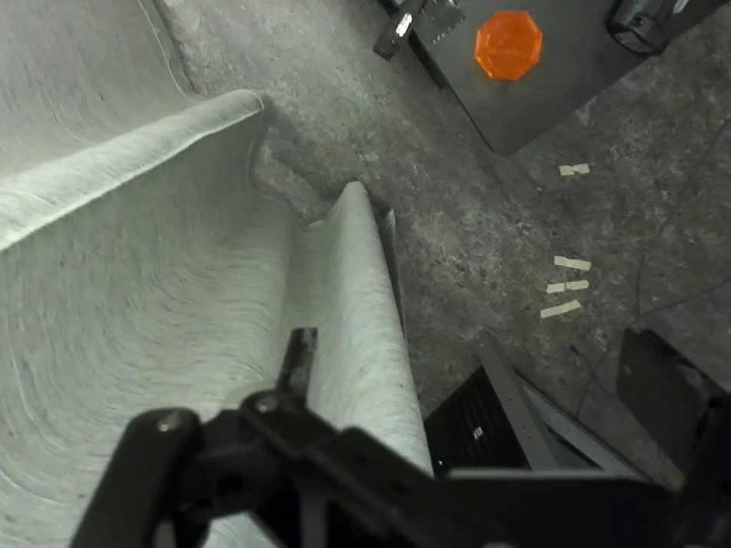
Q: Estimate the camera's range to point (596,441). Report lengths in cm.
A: Around 172.2 cm
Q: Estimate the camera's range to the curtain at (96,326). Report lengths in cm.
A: Around 48.2 cm
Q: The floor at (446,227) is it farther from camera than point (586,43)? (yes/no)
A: Yes
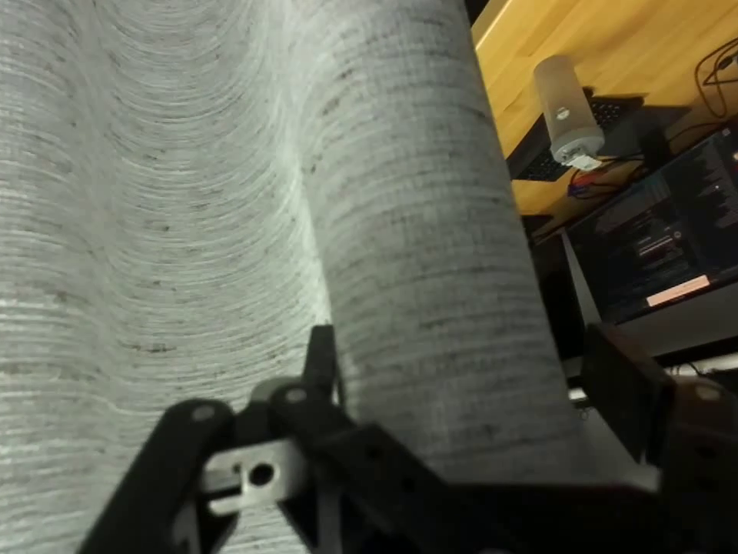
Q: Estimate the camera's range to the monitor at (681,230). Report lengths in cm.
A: Around 133.7 cm
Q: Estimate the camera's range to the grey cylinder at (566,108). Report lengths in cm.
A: Around 115.6 cm
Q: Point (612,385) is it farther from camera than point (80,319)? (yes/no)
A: No
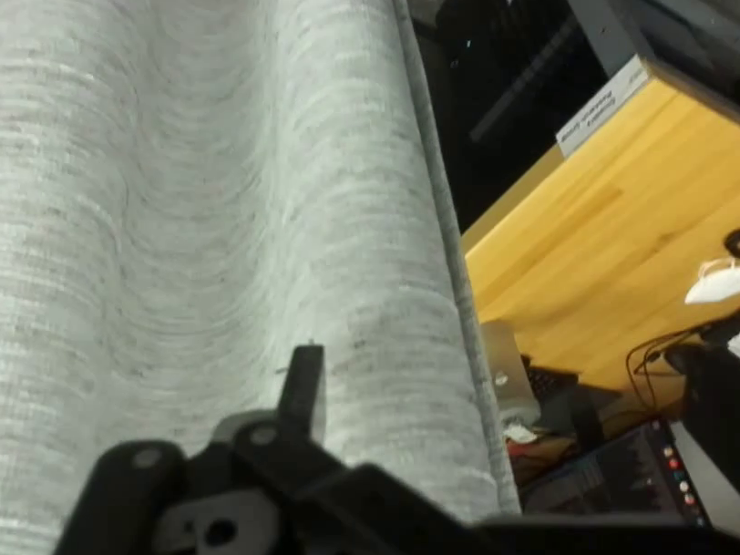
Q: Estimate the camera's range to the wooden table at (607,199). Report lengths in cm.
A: Around 114.3 cm
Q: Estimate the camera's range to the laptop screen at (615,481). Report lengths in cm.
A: Around 144.6 cm
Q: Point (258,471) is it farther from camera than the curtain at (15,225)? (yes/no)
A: No
